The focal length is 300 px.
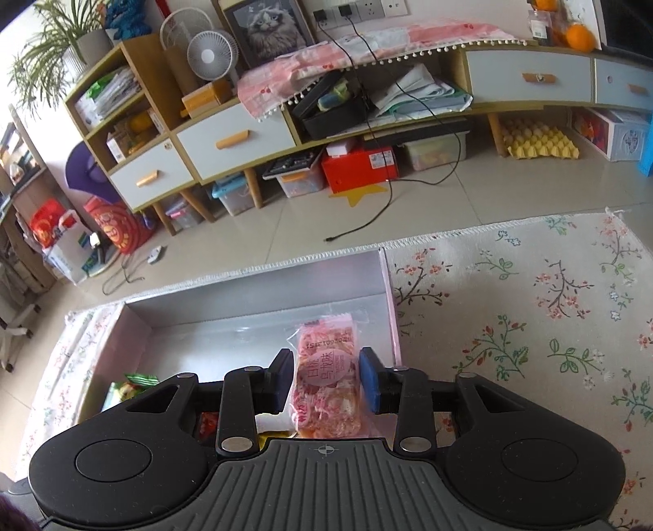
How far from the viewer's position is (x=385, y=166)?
34.63 inches

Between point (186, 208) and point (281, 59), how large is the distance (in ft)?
2.188

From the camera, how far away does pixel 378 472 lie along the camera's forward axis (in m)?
0.049

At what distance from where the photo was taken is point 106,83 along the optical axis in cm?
65.0

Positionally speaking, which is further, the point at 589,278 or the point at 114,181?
the point at 114,181

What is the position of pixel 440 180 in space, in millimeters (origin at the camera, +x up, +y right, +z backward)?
(305, 342, -839)

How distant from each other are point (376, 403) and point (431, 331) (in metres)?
0.117

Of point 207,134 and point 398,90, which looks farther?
point 207,134

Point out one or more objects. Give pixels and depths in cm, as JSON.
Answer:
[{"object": "pink packet", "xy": [327, 380], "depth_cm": 12.5}]

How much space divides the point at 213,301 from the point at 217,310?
0.034 ft

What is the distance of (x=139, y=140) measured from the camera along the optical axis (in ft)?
3.021

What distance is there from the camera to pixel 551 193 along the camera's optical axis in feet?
2.172

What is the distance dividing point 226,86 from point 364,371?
38.95 inches

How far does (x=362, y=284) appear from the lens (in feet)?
0.711

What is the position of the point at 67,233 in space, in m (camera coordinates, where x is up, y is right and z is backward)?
(0.263, -1.386, -1.173)

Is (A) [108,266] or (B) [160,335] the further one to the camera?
(A) [108,266]

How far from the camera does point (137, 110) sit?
2.883ft

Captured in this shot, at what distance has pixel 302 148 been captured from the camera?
0.862 m
